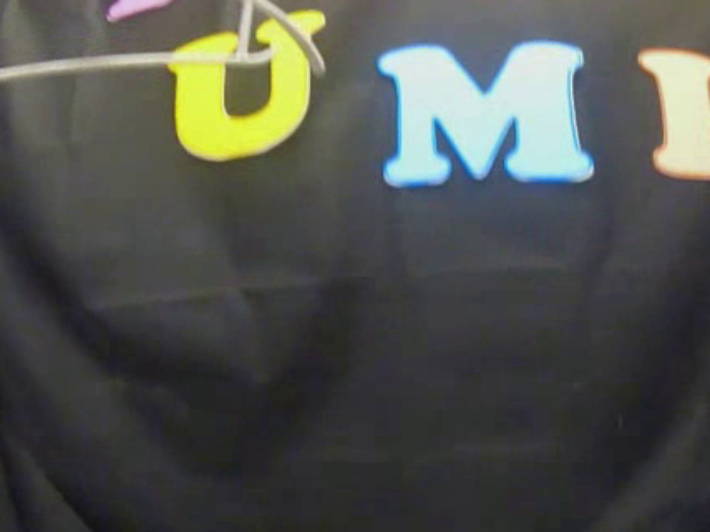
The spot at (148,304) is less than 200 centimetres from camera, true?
Yes

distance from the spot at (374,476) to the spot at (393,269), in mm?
438 millimetres

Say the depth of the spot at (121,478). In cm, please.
94.1 centimetres

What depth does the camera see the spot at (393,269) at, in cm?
88.8 centimetres

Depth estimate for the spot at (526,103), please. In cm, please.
83.7 centimetres

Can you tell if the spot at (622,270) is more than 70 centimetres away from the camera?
Yes

